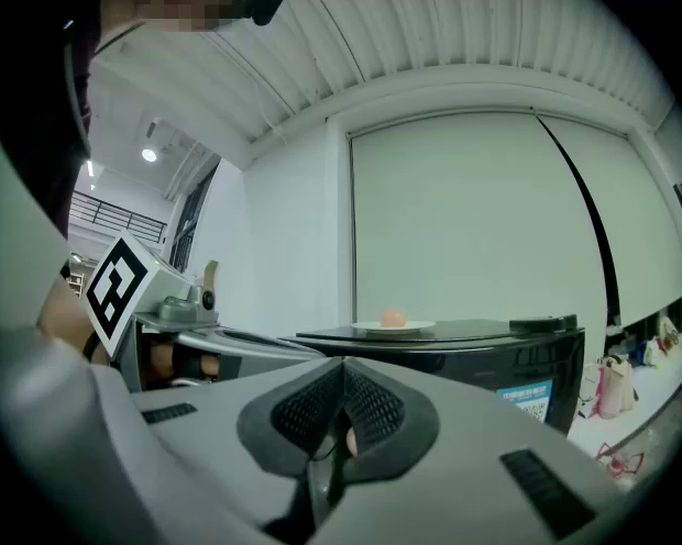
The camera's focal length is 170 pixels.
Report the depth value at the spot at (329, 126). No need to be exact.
Roughly 1095 mm.
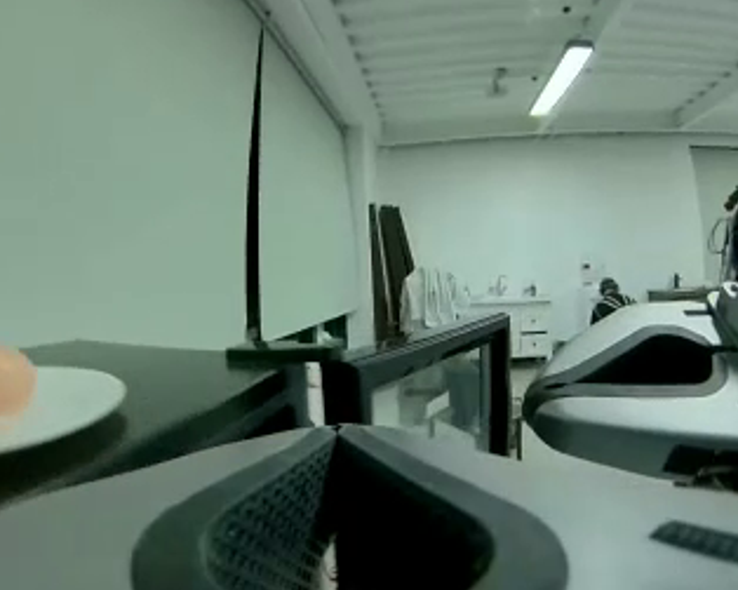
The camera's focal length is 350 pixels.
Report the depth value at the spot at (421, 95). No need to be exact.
Roughly 3297 mm.
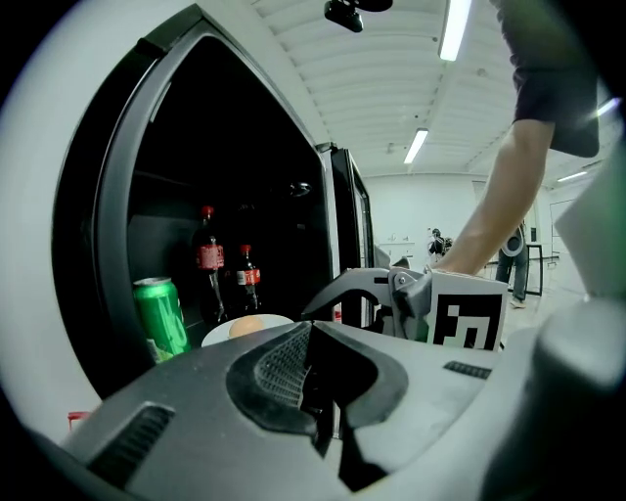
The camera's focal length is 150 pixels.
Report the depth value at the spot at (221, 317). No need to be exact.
Roughly 269 mm.
